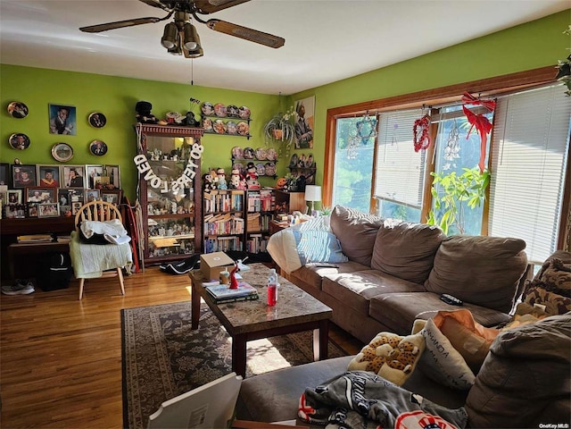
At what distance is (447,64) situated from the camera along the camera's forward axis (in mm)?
3086

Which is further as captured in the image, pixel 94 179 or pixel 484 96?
pixel 94 179

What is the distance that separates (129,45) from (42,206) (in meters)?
2.19

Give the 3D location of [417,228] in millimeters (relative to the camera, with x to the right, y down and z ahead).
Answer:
(1093, 114, 3049)

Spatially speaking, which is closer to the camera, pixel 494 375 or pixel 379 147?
pixel 494 375

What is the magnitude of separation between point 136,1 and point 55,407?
2.43 meters

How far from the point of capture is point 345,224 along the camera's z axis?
3684 mm

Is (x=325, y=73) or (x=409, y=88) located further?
(x=325, y=73)

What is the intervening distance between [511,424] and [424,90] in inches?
111

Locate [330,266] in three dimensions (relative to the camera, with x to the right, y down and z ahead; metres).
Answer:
(0.41, 0.47, 3.36)

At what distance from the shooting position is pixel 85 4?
2350mm

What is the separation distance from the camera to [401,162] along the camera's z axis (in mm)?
3771

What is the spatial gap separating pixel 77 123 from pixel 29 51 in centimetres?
106

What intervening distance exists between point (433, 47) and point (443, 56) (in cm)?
13

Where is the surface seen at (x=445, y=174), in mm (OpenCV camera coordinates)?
(1448, -359, 3340)

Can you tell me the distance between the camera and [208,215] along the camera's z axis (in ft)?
16.6

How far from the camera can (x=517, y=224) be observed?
9.01 feet

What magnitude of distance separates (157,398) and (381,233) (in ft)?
7.16

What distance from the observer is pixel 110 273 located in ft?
12.6

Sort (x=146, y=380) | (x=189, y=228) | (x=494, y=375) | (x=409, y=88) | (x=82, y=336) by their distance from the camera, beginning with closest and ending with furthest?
(x=494, y=375)
(x=146, y=380)
(x=82, y=336)
(x=409, y=88)
(x=189, y=228)

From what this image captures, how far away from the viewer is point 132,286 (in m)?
4.03

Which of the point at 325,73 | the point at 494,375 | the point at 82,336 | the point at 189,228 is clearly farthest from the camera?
the point at 189,228

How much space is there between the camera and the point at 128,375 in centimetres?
235
